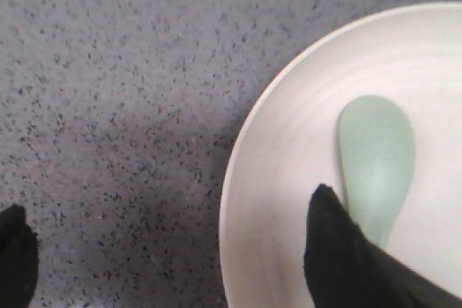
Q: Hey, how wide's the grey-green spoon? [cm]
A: 3.1 centimeters
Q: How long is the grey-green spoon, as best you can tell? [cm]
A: 7.1 centimeters
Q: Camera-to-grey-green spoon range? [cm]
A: 20.5 centimeters
